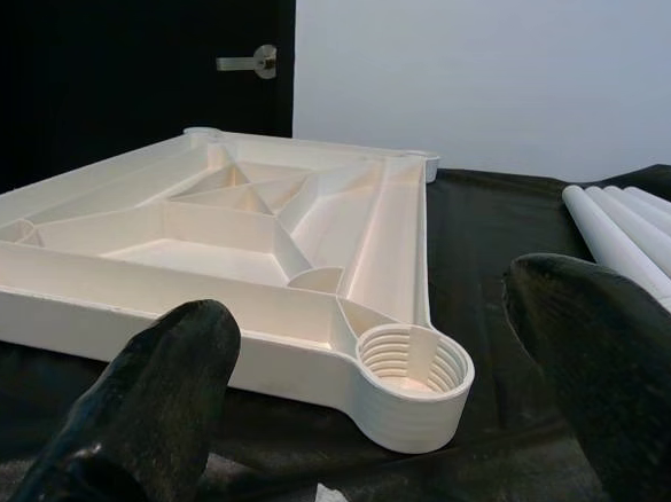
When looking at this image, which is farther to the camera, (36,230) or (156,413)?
(36,230)

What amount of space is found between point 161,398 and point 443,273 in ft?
1.105

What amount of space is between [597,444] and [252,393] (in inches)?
6.98

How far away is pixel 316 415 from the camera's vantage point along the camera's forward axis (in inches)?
8.52

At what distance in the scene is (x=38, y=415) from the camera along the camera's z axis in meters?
0.206

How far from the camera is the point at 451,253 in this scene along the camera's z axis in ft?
1.424

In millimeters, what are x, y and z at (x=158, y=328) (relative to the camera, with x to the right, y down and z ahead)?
(-31, 13, 80)

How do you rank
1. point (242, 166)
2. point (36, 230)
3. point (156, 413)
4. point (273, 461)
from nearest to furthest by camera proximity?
point (156, 413), point (273, 461), point (36, 230), point (242, 166)

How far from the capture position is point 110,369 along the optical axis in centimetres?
7.0

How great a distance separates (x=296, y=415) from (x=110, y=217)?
219 mm

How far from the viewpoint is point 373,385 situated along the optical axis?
0.201 m

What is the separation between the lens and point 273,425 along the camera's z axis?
209 mm

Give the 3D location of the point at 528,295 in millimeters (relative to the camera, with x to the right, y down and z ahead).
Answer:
(38, 9, 94)

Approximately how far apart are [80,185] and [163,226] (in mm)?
96

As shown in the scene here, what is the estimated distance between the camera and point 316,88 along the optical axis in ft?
2.634

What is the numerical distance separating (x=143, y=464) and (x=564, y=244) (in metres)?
0.511

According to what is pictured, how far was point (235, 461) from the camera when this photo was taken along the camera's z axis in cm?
19.0

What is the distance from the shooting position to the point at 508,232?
0.523 m

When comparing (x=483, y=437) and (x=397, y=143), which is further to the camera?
(x=397, y=143)

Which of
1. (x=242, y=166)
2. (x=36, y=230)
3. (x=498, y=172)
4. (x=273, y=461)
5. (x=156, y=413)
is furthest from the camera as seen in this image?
(x=498, y=172)

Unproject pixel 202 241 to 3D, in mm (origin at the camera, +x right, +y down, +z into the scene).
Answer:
(-106, -8, 368)

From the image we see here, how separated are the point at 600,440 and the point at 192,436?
0.209 feet
